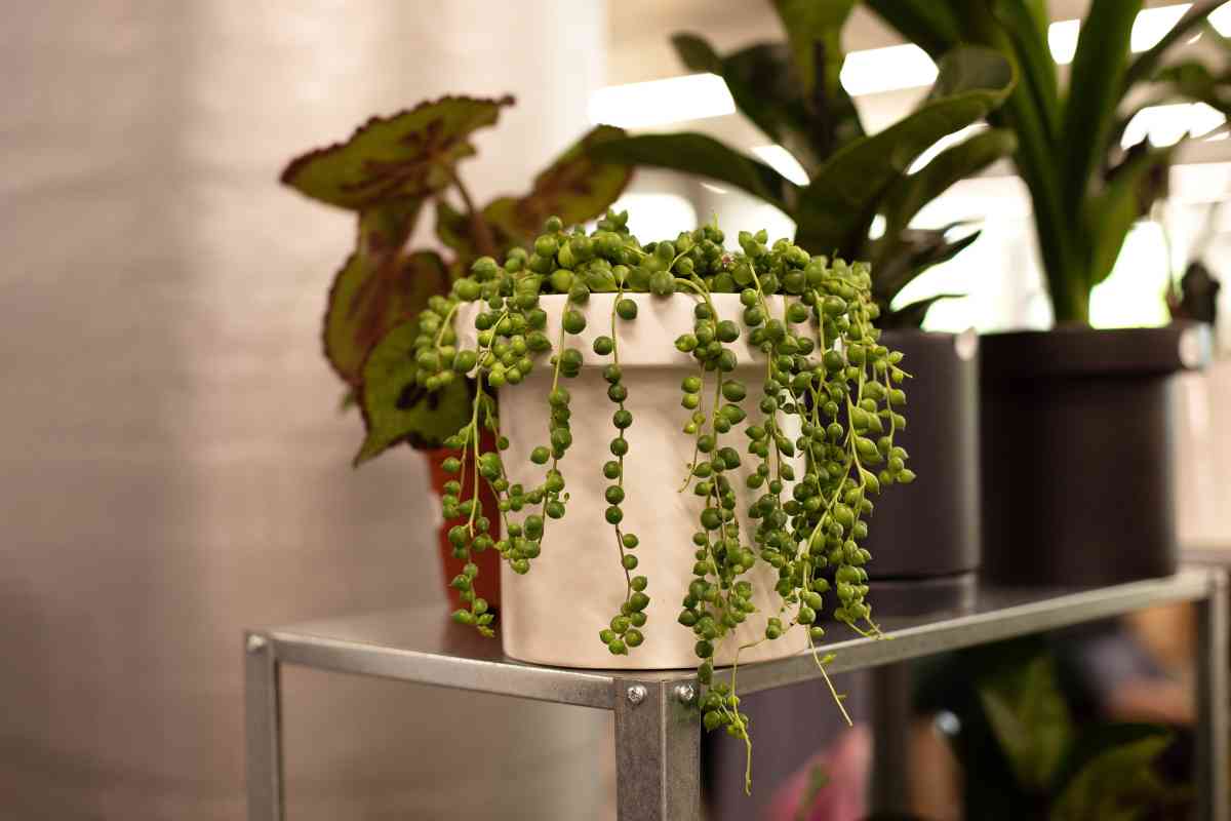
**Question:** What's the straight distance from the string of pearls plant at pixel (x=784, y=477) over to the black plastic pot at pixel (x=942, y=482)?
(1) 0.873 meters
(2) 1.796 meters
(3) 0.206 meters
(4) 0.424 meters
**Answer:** 3

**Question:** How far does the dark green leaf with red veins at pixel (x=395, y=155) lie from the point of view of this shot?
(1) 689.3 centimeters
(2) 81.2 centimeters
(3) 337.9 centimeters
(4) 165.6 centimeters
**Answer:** 2

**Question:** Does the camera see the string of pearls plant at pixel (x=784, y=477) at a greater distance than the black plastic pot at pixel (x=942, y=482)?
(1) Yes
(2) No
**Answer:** 2

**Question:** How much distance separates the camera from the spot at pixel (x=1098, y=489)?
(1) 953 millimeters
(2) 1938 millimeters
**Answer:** 1

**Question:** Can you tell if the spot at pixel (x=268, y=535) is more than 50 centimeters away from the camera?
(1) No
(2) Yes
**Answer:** 2

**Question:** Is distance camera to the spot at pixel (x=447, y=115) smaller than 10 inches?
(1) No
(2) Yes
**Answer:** 1

